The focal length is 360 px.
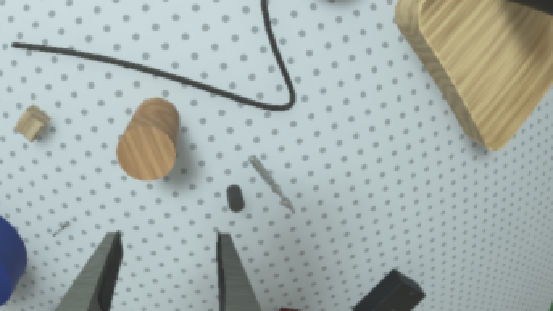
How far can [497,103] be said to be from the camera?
0.345m

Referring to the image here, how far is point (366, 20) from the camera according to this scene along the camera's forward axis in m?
0.285

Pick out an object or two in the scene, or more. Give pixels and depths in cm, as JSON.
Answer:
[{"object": "cap", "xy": [234, 199], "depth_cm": 29.5}, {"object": "cube", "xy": [33, 123], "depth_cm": 23.6}, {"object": "cylinder", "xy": [150, 140], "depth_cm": 21.1}]

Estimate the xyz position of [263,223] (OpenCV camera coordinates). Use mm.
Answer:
(-12, 65, 342)

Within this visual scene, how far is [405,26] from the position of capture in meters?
0.278

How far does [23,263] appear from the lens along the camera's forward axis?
0.290m

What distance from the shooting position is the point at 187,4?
250mm

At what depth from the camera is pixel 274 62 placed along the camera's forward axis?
28.3 cm

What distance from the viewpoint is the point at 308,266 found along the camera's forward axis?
1.236 ft

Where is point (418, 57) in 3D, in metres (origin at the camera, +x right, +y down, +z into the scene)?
(0.134, -0.090, 0.307)

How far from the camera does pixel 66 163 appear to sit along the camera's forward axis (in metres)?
0.276
